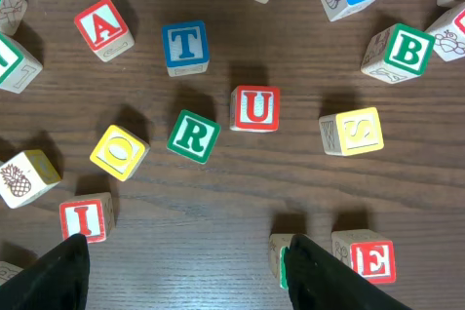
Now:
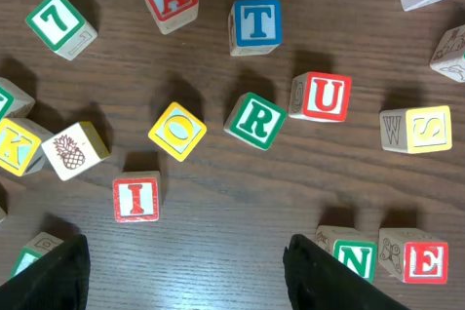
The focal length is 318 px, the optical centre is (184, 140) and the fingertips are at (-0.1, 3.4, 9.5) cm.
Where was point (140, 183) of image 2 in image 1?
[86, 205]
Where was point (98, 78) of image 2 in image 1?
[46, 108]
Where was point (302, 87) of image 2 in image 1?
[235, 100]
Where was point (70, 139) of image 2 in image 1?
[16, 168]
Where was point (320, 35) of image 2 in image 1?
[252, 50]
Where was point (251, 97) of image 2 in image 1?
[185, 114]
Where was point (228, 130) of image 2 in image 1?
[167, 147]
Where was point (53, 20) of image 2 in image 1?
out of view
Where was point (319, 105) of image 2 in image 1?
[251, 117]
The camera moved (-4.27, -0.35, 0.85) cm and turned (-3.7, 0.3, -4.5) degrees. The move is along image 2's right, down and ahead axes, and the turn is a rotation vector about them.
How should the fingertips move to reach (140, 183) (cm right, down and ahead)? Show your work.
Same point in image 1: (86, 205)
Lens distortion: small
Corrected for the turn = (86, 205) rotated by (3.7, -0.3, 4.5) degrees = (81, 176)
Parallax in x = 81 - 140 = -59 px
Pixels from centre = 81 - 184 = -103 px
Depth = (focal length × move right - pixels from centre × move ahead) / parallax = (318 × (-4.27) - (-103) × 0.85) / (-59) = (-1357.86 - (-87.55)) / (-59) = -1270.31 / (-59) = 21.5 cm
Right of the camera = (x - centre x) × depth / focal length = (140 - 184) × 21.5 / 318 = -3.0 cm
Down from the camera = (y - centre y) × depth / focal length = (183 - 140) × 21.5 / 318 = 2.9 cm
From the fingertips = (right, down, depth) - fingertips = (-3.0, 2.9, 21.5) - (-0.1, 3.4, 9.5) = (-2.9, -0.5, 12.0) cm
Between the fingers? no
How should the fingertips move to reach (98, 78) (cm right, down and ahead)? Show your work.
Same point in image 1: (46, 108)
Lens distortion: small
Corrected for the turn = (46, 108) rotated by (3.7, -0.3, 4.5) degrees = (46, 76)
Parallax in x = 46 - 98 = -52 px
Pixels from centre = 46 - 184 = -138 px
Depth = (focal length × move right - pixels from centre × move ahead) / parallax = (318 × (-4.27) - (-138) × 0.85) / (-52) = (-1357.86 - (-117.3)) / (-52) = -1240.56 / (-52) = 23.9 cm
Right of the camera = (x - centre x) × depth / focal length = (98 - 184) × 23.9 / 318 = -6.5 cm
Down from the camera = (y - centre y) × depth / focal length = (78 - 140) × 23.9 / 318 = -4.7 cm
From the fingertips = (right, down, depth) - fingertips = (-6.5, -4.7, 23.9) - (-0.1, 3.4, 9.5) = (-6.4, -8.1, 14.4) cm
Between the fingers? no
